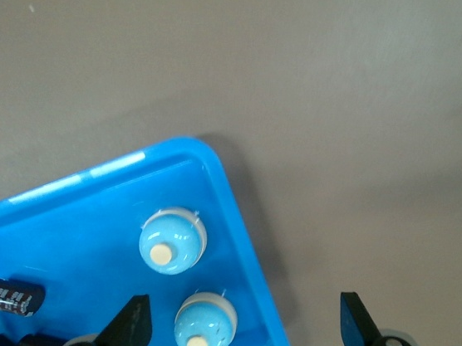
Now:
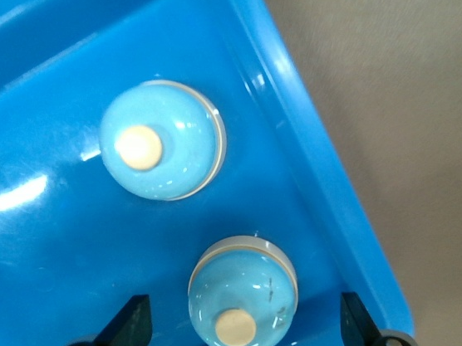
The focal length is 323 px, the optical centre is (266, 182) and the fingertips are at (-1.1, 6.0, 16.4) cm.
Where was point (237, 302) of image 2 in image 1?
[200, 332]
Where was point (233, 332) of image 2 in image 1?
out of view
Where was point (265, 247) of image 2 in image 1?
[220, 302]
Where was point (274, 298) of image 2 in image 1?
[219, 332]
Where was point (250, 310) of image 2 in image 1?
[206, 337]
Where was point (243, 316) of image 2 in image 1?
[202, 340]
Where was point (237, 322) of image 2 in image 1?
[198, 342]
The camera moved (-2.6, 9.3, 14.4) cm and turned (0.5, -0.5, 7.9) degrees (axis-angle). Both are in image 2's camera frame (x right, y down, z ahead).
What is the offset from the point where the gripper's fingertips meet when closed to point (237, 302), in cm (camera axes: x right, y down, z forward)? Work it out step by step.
Match in image 1: (200, 332)
Lens distortion: small
With the camera's turn undone = (200, 332) rotated by (-0.5, 0.5, -7.9) degrees = (224, 343)
Shift in y = 343 - 302 = 41 px
Pixels from centre = 343 - 182 = 161 px
Depth = (focal length * move down - pixels from centre * move ahead) / shift = (323 * 9.3 - 161 * 14.4) / 41 = (3003.9 - 2318.4) / 41 = 685.5 / 41 = 16.7 cm
Right of the camera = (x - centre x) * depth / focal length = (237 - 266) * 16.7 / 323 = -1.5 cm
Down from the camera = (y - centre y) * depth / focal length = (302 - 182) * 16.7 / 323 = 6.2 cm
From the fingertips = (right, down, depth) - fingertips = (-1.5, 6.2, 16.7) - (-1.1, 6.0, 16.4) = (-0.4, 0.2, 0.3) cm
Is that point where the fingertips would close? yes
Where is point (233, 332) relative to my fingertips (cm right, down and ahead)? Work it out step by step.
Match in image 1: out of view, so can't triangulate
Depth by eye ≈ 15.8 cm
Right of the camera = (x - centre x) * depth / focal length = (233 - 266) * 15.8 / 323 = -1.6 cm
Down from the camera = (y - centre y) * depth / focal length = (332 - 182) * 15.8 / 323 = 7.3 cm
From the fingertips = (right, down, depth) - fingertips = (-1.6, 7.3, 15.8) - (-1.1, 6.0, 16.4) = (-0.5, 1.3, -0.6) cm
Is that point where the fingertips would close? maybe
